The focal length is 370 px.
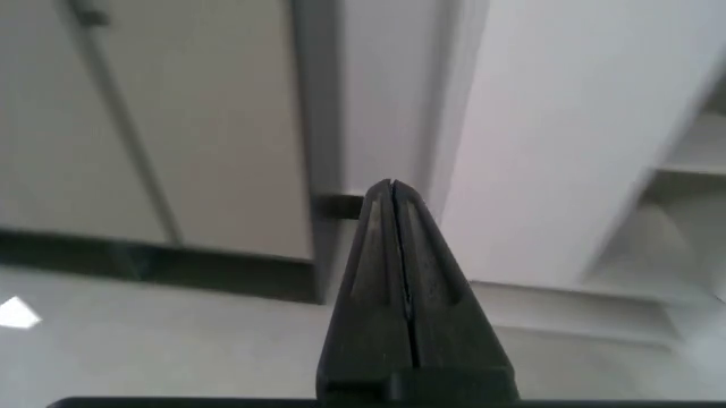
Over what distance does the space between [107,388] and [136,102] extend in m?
0.505

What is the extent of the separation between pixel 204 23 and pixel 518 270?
0.584m

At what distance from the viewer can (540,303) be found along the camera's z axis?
0.746 meters

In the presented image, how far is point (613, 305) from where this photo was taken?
2.421 feet

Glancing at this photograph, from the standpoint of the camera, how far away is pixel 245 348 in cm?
70.1

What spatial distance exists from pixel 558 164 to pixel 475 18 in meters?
0.221

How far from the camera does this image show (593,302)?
29.18 inches

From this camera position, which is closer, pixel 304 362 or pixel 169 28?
pixel 169 28

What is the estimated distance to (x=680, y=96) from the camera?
411 mm

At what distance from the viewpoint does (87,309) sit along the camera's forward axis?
2.458ft

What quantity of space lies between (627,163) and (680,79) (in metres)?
0.110

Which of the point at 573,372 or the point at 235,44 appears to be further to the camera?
the point at 573,372

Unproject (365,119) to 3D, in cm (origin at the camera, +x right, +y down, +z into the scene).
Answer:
(0.8, -19.1, 79.0)

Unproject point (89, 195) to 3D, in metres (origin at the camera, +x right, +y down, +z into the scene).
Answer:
(-0.460, -0.023, 0.620)

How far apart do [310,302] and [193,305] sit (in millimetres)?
241

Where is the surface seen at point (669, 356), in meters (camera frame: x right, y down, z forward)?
(0.592, 0.283, 0.708)

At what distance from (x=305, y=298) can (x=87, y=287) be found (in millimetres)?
470

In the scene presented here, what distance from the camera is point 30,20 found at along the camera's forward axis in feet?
1.425

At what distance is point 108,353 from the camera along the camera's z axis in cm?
69.1

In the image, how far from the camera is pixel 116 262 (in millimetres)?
800

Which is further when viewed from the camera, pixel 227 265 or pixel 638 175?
pixel 227 265
